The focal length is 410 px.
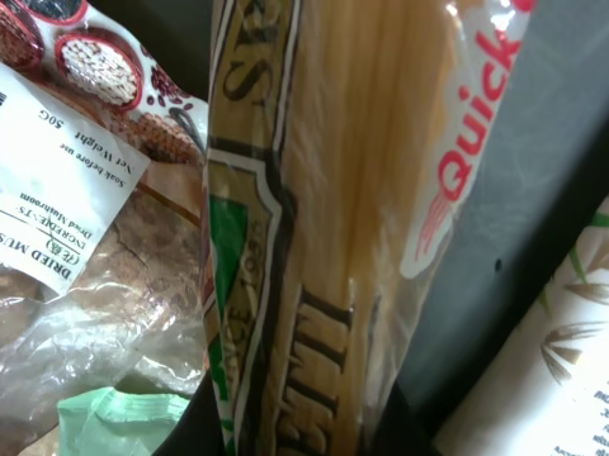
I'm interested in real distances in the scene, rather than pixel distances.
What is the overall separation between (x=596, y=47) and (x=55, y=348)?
161mm

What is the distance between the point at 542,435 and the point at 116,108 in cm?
13.3

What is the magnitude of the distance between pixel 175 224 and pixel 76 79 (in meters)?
0.039

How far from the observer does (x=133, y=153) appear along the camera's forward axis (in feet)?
0.305

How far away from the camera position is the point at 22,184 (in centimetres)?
8.9

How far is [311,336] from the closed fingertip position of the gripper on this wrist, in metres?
0.037

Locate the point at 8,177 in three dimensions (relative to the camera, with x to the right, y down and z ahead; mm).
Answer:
(-66, -11, 88)

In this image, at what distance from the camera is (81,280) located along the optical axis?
0.102 metres

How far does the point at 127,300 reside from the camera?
0.346ft

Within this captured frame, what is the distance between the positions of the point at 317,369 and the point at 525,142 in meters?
0.085

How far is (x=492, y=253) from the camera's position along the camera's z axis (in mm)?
117

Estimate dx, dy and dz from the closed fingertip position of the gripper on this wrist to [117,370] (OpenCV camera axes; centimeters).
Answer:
(-4.9, 0.7, 2.0)

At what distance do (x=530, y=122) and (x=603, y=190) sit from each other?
27 mm

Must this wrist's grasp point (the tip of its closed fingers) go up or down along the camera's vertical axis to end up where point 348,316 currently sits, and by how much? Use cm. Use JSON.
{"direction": "up", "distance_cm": 2.1}

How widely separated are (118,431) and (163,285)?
0.172 feet

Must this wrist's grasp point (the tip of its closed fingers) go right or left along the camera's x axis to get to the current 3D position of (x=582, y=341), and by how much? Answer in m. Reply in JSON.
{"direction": "right", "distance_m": 0.073}

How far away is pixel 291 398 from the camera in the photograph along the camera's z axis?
0.213 ft

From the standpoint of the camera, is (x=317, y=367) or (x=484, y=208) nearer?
(x=317, y=367)

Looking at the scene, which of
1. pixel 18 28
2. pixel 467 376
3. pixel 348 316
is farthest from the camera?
pixel 467 376

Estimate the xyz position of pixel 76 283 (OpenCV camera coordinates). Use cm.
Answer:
(-5.8, 1.4, 10.2)

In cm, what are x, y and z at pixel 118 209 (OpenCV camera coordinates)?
(-4.4, -0.4, 9.6)

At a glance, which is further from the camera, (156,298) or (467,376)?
(467,376)

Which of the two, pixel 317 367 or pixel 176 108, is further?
pixel 176 108

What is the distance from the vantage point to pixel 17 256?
9.3cm

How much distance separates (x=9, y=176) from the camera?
0.088 m

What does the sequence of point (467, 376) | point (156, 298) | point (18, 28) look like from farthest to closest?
point (467, 376) > point (156, 298) > point (18, 28)

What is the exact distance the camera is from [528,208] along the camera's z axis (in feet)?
0.372
